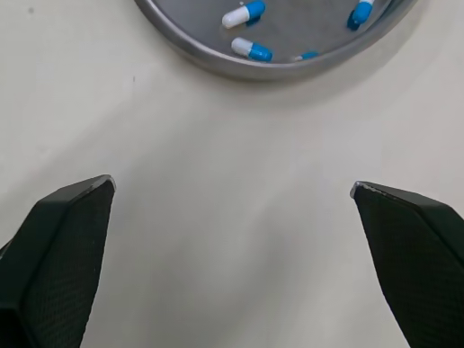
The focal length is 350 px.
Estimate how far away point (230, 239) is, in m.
0.15
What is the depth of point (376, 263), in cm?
9.0
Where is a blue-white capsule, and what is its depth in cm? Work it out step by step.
Location: (243, 47)
Endpoints: (232, 43), (272, 58)
Span in pixels = sqrt((272 - 232)**2 + (58 - 43)**2) = 43 px
True span ~ 2.0 cm
Depth = focal length * true span / span in pixels = 350 * 2.0 / 43 = 16.3 cm
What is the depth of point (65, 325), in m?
0.07
